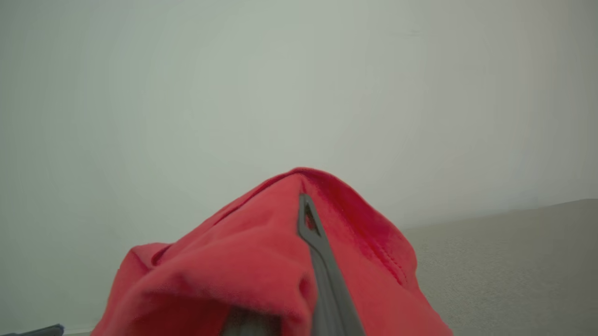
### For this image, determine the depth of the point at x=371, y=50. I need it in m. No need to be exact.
0.57

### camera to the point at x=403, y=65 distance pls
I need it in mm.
589

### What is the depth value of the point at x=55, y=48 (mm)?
481

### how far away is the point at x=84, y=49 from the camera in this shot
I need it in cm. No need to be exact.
49

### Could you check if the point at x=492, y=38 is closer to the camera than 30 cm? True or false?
false

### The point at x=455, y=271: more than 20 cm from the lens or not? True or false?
true

